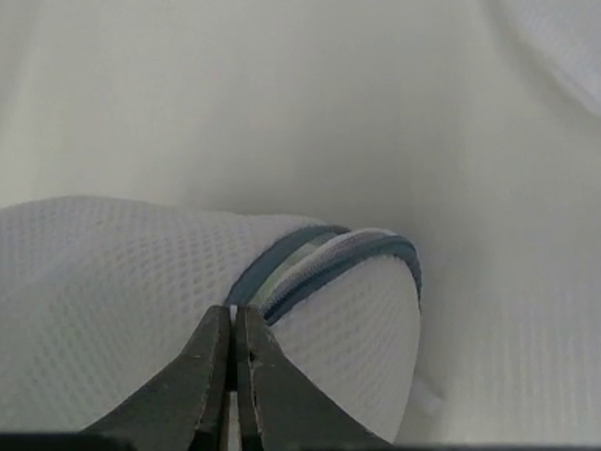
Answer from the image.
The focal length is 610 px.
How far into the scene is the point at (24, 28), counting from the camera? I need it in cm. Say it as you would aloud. Forty centimetres.
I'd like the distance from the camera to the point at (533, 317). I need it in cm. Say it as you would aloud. Twenty-five centimetres.
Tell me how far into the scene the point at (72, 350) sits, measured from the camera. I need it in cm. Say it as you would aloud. Seventeen centimetres.
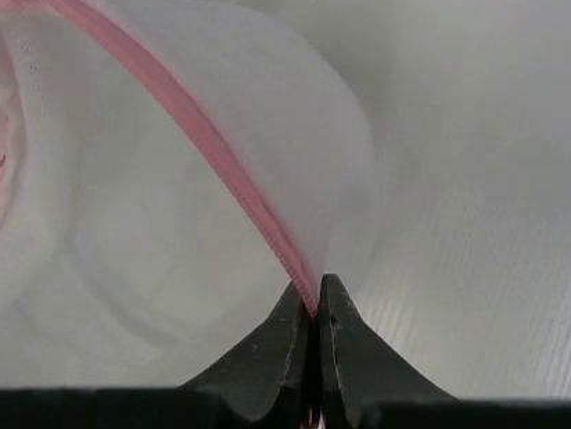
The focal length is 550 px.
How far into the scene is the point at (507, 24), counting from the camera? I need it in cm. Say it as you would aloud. Twenty-seven centimetres.
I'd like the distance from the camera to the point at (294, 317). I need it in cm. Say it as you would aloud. Eleven centimetres.
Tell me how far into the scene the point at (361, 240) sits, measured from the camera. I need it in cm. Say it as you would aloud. Twenty-nine centimetres.
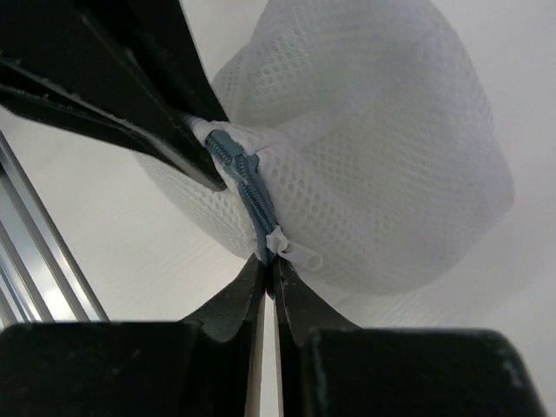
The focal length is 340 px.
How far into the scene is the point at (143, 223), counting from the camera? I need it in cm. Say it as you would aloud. Twenty-nine centimetres.
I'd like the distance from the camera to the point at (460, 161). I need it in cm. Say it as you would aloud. Fourteen centimetres.
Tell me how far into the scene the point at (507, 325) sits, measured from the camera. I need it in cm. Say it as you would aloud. Twenty-two centimetres.
